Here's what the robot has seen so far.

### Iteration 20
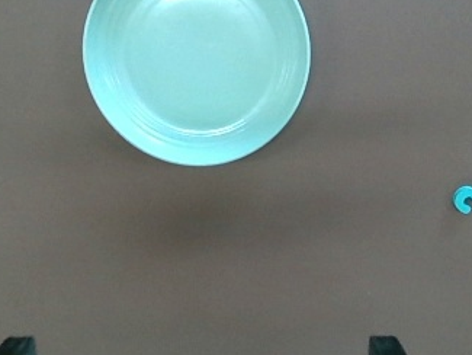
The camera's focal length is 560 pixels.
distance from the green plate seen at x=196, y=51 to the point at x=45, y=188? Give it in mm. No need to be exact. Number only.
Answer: 200
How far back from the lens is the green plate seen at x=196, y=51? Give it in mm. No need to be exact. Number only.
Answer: 500

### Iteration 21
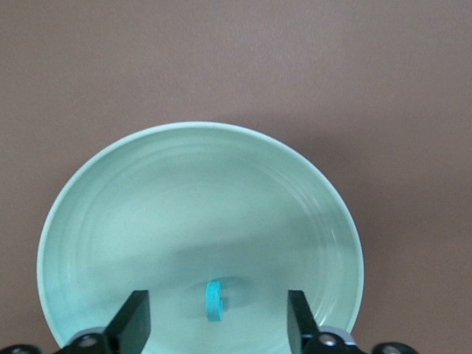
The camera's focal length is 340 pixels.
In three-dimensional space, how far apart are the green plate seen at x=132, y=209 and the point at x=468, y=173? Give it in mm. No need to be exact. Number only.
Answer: 219

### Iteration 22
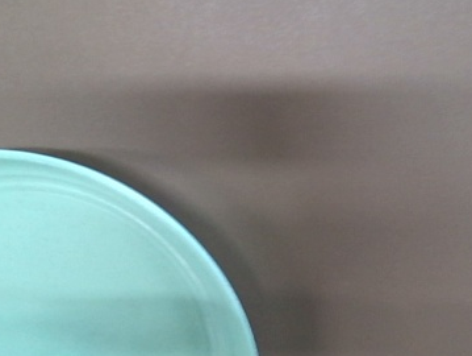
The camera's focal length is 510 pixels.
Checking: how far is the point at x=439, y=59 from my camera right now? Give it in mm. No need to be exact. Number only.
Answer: 193
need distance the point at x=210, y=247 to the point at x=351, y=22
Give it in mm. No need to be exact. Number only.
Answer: 105
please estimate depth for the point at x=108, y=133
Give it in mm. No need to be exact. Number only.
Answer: 207

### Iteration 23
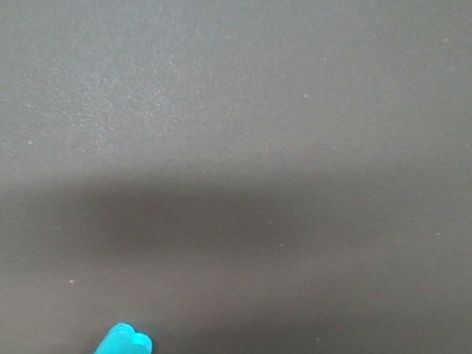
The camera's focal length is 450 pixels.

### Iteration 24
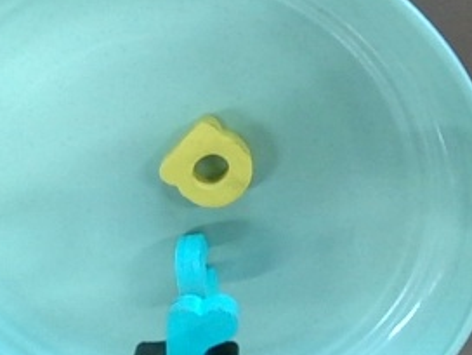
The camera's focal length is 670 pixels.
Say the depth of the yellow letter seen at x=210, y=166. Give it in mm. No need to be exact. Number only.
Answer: 207
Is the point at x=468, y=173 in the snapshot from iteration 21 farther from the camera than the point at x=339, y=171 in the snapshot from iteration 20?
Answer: No.

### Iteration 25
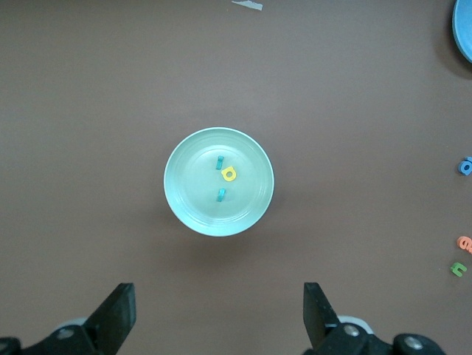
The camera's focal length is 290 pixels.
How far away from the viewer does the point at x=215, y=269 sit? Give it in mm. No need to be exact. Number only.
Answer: 561
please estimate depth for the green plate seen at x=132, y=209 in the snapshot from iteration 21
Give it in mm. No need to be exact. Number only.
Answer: 216
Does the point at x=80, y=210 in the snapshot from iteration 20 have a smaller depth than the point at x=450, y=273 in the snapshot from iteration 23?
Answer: No.
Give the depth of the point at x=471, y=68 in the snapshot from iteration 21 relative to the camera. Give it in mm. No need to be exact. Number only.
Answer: 207
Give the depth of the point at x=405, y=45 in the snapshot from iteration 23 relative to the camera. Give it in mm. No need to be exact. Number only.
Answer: 164
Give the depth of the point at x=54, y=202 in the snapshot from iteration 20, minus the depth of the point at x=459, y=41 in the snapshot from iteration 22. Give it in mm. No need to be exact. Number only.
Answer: 362
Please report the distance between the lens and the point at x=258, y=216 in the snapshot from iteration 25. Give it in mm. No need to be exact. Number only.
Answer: 524
